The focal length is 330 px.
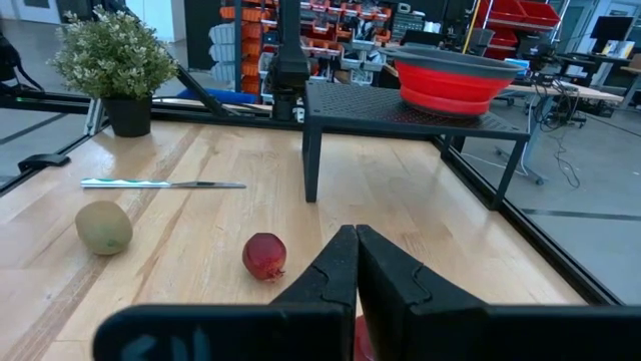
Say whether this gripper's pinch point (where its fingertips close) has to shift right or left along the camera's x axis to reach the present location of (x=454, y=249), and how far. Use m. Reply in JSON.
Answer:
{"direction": "right", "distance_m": 0.167}

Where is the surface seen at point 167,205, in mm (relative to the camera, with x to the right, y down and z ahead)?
(-213, 32, 445)

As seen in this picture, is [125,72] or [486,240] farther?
[125,72]

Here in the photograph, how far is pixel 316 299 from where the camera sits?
0.193 ft

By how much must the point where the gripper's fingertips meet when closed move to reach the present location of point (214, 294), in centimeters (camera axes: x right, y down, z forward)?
(-11.8, 9.4, 21.3)

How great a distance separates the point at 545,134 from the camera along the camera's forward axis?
3909mm

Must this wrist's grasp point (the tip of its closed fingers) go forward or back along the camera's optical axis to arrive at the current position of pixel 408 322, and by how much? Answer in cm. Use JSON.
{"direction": "back", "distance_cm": 5.2}

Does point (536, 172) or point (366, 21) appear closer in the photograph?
point (366, 21)

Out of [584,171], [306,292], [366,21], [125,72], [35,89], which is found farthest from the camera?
[584,171]

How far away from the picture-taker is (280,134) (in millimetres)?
728

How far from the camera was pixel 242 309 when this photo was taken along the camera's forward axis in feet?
0.113

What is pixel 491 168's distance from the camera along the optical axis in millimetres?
2856

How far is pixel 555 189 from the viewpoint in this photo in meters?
2.628

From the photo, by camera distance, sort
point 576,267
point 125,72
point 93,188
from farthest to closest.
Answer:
1. point 125,72
2. point 93,188
3. point 576,267

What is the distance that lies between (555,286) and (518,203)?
2285 mm

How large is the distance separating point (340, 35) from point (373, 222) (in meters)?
1.999

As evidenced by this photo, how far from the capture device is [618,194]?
2685mm

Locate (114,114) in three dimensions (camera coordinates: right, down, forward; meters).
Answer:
(-0.381, -0.123, 0.589)

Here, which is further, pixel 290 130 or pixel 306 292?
pixel 290 130

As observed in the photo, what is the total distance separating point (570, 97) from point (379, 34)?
4.937 feet

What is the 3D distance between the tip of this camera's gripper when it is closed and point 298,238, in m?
0.315

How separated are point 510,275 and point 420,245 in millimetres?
112

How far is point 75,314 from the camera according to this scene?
285 mm

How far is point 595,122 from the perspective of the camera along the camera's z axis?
4718 millimetres

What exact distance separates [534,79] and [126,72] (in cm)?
278.6

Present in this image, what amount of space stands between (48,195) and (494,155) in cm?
340.8

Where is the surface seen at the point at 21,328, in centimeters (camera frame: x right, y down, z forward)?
(-25.1, 12.3, 26.9)
